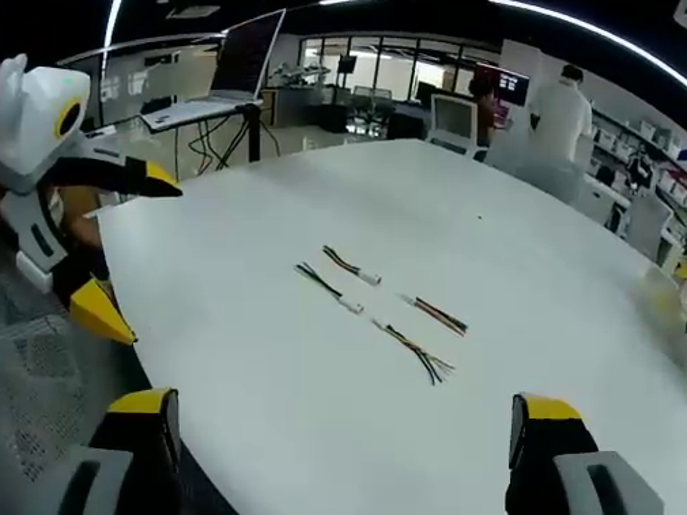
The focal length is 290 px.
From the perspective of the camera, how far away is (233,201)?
18.69 inches

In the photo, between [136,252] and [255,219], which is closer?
[136,252]

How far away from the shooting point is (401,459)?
169mm

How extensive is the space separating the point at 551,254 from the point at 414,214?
29.9cm

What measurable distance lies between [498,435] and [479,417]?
25 millimetres

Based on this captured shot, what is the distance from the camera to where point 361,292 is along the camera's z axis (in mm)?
319

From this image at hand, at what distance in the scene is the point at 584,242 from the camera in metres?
0.559

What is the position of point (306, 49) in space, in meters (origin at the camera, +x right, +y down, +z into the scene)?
(-0.802, -4.760, 5.247)

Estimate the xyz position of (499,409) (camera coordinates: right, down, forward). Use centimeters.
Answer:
(14.3, 13.6, 20.5)

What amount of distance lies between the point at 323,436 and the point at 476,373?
0.514ft

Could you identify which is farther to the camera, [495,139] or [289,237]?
[495,139]

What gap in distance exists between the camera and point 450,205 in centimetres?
56.9

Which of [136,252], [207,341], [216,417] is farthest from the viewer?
[136,252]

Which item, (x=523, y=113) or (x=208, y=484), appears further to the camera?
(x=523, y=113)

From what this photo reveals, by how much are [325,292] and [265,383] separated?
0.126 metres

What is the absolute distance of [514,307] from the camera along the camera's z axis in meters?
0.324

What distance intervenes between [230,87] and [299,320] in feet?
2.261

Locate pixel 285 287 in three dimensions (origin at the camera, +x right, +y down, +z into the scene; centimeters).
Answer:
(-6.5, 3.3, 31.2)

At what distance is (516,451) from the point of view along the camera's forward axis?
66 mm

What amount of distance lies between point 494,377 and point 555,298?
22.0cm

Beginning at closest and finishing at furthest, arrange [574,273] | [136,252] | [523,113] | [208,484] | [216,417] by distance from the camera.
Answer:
[208,484] < [216,417] < [136,252] < [574,273] < [523,113]

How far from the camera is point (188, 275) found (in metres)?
0.306

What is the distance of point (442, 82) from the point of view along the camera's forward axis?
4.818 metres
